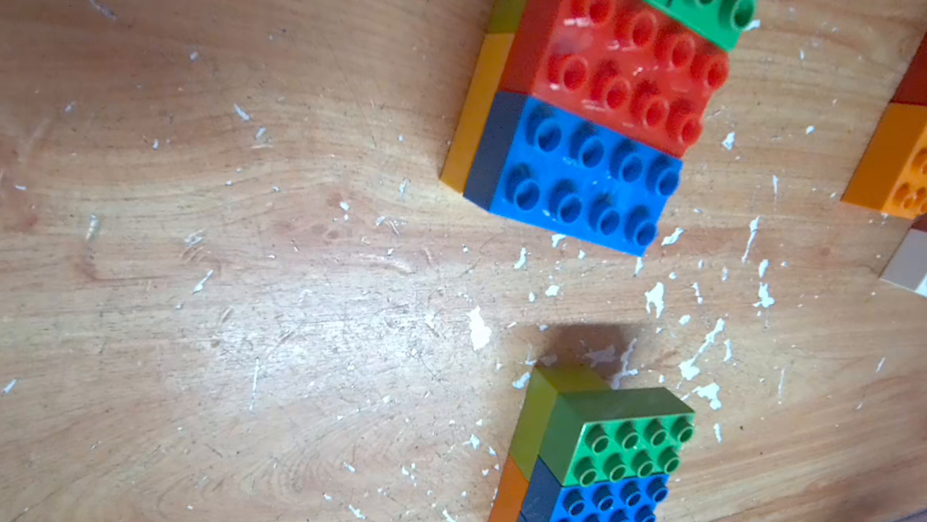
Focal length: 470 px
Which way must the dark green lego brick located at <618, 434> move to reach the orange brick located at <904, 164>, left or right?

Right

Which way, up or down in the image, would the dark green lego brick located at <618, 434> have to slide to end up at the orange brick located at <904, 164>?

Up

